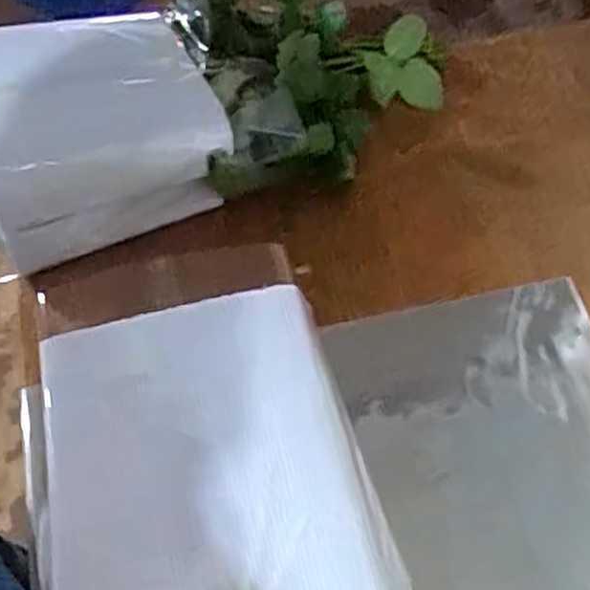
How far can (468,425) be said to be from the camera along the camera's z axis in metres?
0.63

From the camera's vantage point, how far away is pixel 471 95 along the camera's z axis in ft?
2.65

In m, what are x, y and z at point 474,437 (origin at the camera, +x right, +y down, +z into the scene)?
(0.154, 0.123, 0.631)

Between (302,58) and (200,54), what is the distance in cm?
10.3

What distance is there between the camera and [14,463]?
1.29m

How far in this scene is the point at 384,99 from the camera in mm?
778

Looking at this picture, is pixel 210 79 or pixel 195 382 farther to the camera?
pixel 210 79

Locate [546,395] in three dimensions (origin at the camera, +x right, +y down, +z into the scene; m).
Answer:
(0.211, 0.084, 0.620)

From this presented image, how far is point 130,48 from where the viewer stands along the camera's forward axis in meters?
0.67

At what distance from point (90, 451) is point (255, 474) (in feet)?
0.38

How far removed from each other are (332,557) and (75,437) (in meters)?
0.18

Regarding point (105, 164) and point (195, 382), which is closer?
point (195, 382)

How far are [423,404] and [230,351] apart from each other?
0.23 m

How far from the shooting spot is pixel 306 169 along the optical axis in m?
0.68

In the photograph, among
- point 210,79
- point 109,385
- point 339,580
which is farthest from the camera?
point 210,79

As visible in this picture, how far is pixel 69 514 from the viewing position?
0.47 m

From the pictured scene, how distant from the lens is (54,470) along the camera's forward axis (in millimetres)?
479

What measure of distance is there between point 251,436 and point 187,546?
0.08 meters

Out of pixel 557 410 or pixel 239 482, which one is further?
pixel 557 410

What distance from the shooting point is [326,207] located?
70.4 cm

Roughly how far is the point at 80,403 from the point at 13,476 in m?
0.91

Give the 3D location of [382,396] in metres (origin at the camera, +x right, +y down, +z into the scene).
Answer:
(0.076, 0.089, 0.636)

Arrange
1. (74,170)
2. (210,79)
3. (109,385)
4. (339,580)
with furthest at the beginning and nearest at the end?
(210,79)
(74,170)
(109,385)
(339,580)
